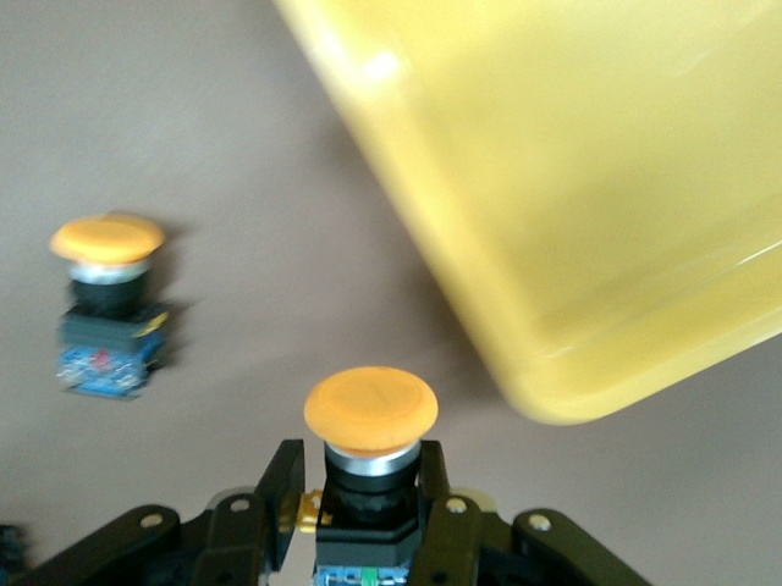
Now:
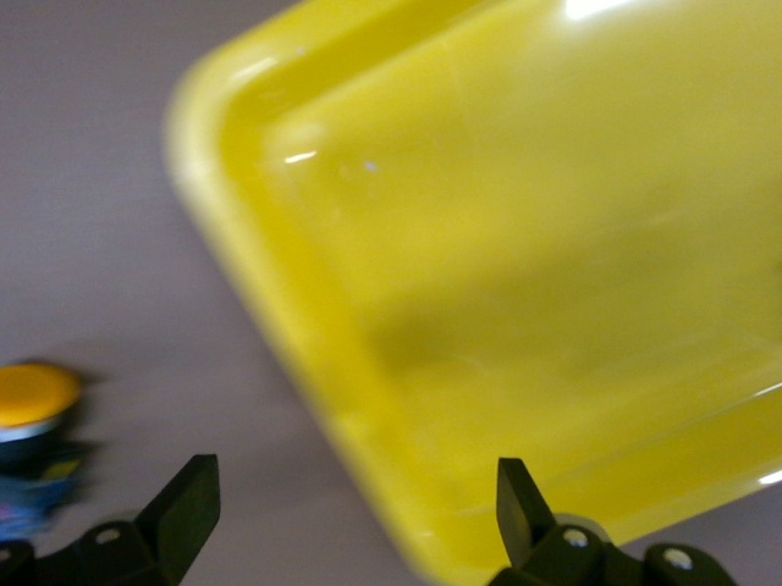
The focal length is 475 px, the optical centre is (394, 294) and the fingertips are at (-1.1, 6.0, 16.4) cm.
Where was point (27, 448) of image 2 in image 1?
[124, 294]
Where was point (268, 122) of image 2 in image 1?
out of view
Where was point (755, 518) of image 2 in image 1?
out of view
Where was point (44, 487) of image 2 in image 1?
[144, 338]
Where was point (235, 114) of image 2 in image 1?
out of view
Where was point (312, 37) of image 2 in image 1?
out of view
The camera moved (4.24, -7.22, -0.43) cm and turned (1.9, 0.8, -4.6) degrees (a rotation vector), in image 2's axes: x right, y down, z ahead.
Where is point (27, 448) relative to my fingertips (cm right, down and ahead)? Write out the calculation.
Match in image 1: (124, 294)
Lens distortion: small
With the camera's turn undone = (124, 294) rotated by (-1.9, -0.8, 4.6) degrees = (115, 288)
Disparity in y = 288 - 448 = -160 px
Pixels from centre = 288 - 294 = -6 px
Depth = (focal length × move down - pixels from centre × move ahead) / disparity = (475 × (-7.22) - (-6) × (-0.43)) / (-160) = (-3429.5 - 2.58) / (-160) = -3432.08 / (-160) = 21.5 cm
Right of the camera ≈ -16.8 cm
Down from the camera ≈ 7.0 cm
Offset = (right, down, depth) - fingertips = (-16.8, 7.0, 21.5) - (-1.1, 6.0, 16.4) = (-15.7, 1.0, 5.1) cm
Between the fingers? no
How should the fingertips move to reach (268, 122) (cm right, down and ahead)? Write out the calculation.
Match in image 1: out of view, so can't triangulate
Depth by eye ≈ 19.3 cm
Right of the camera = (x - centre x) × depth / focal length = (268 - 394) × 19.3 / 475 = -5.1 cm
Down from the camera = (y - centre y) × depth / focal length = (122 - 294) × 19.3 / 475 = -7.0 cm
Offset = (right, down, depth) - fingertips = (-5.1, -7.0, 19.3) - (-1.1, 6.0, 16.4) = (-4.0, -13.0, 2.9) cm
Between the fingers? no
